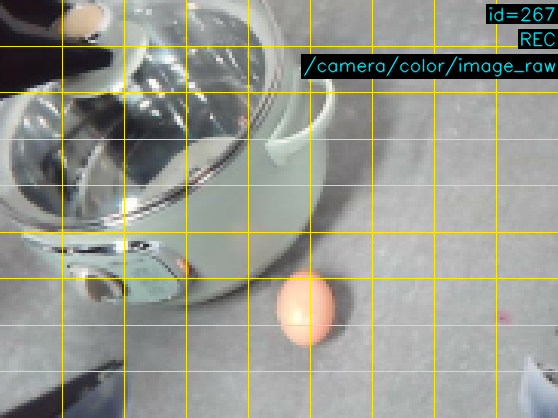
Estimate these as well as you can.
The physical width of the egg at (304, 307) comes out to 4.4 cm.
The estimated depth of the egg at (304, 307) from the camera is 40.8 cm.
